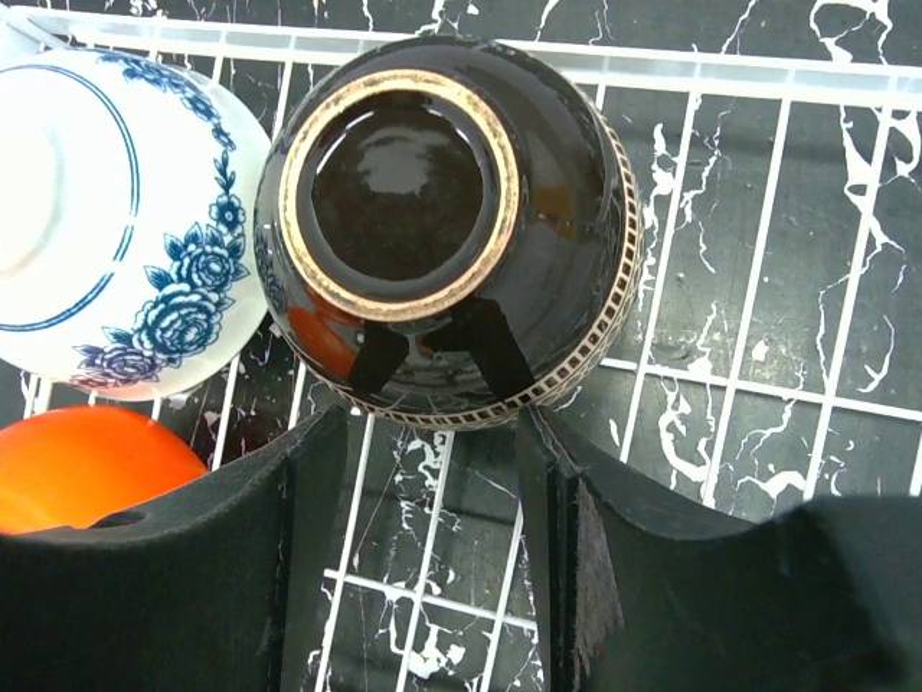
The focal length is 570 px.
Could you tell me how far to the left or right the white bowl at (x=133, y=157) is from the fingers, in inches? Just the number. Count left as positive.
+3.1
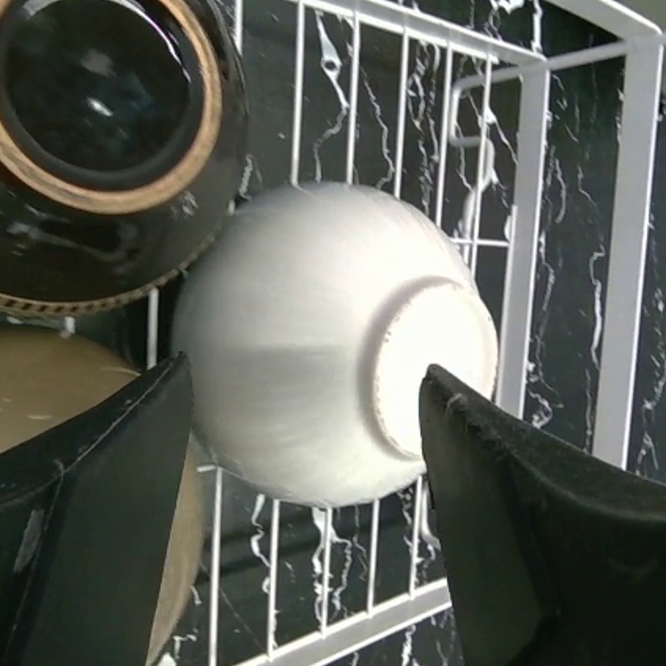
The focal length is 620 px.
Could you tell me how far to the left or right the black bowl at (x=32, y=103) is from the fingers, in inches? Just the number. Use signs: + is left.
+2.1
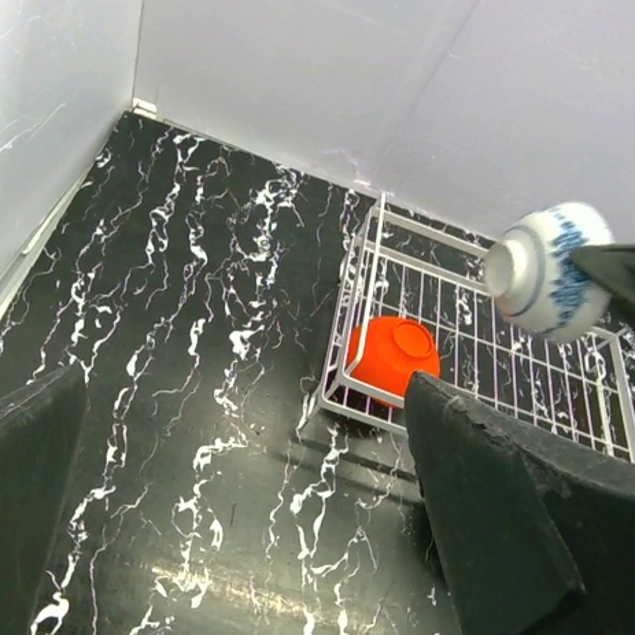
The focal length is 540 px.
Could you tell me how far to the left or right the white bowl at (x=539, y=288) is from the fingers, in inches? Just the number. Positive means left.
-8.9
